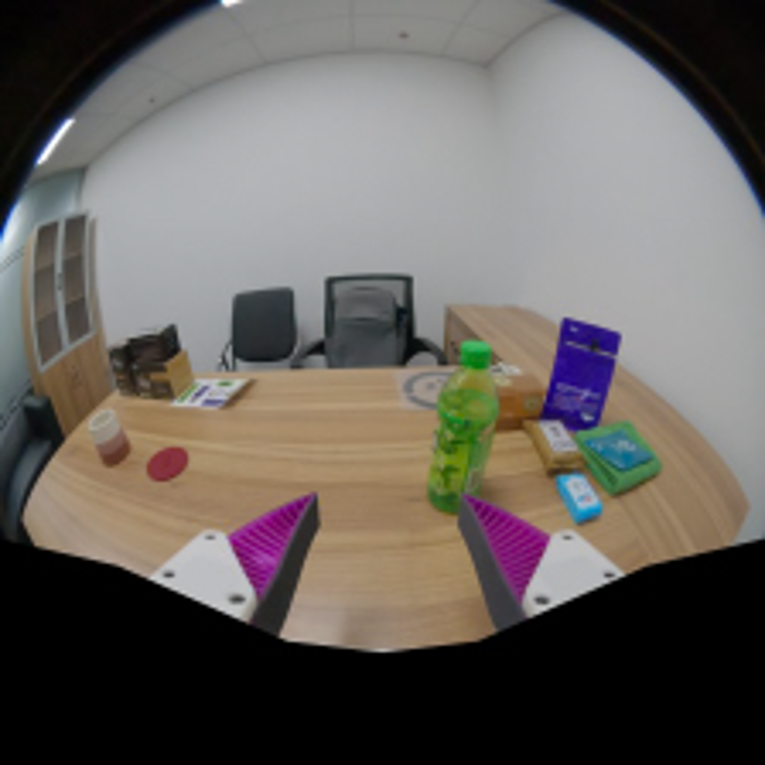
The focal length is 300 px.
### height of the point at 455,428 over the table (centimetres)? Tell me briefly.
It's 12.5 cm up.

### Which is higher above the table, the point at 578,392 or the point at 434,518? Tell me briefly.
The point at 578,392 is higher.

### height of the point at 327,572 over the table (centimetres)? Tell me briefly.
It's 0.0 cm up.

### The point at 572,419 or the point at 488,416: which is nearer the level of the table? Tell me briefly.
It's the point at 572,419.

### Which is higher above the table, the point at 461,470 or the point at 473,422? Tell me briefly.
The point at 473,422 is higher.

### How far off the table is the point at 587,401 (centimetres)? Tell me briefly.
It's 6.0 cm up.

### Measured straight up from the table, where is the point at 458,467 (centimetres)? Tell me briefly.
Its height is 7.7 cm.

